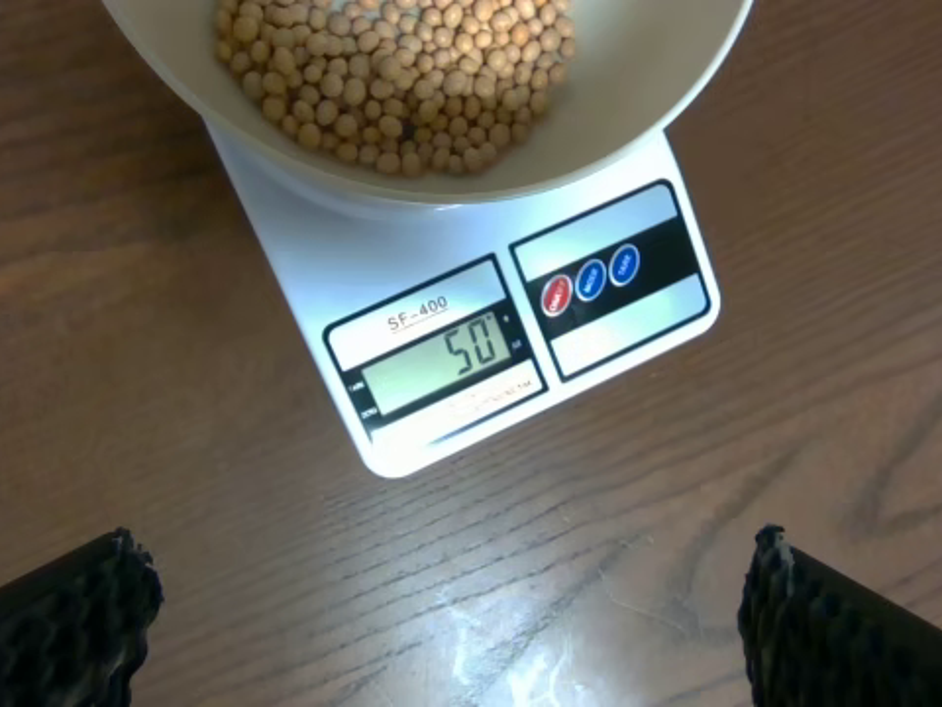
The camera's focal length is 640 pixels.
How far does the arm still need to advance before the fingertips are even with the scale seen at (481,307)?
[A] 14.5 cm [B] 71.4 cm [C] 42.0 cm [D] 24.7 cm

A

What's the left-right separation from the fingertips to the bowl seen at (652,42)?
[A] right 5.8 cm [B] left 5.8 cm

A

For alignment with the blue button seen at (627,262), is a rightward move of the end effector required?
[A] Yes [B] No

A

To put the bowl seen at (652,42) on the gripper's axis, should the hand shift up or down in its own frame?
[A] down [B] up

B

